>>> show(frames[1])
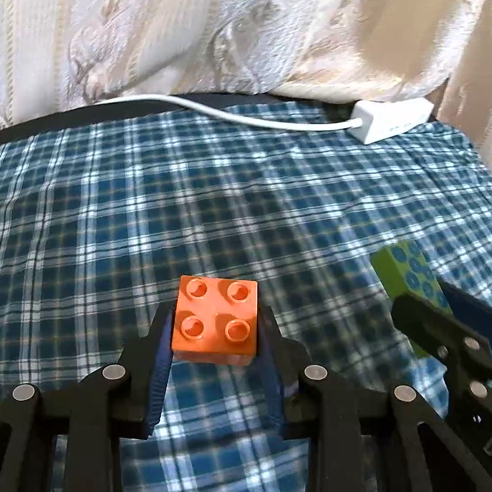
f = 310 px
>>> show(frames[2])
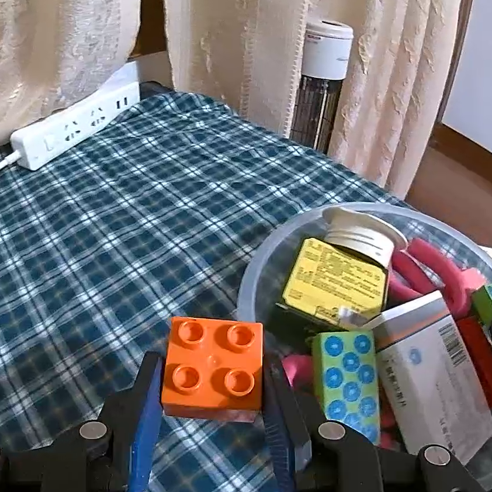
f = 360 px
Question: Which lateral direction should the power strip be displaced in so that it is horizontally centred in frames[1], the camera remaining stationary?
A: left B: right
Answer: A

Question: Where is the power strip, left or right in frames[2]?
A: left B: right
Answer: A

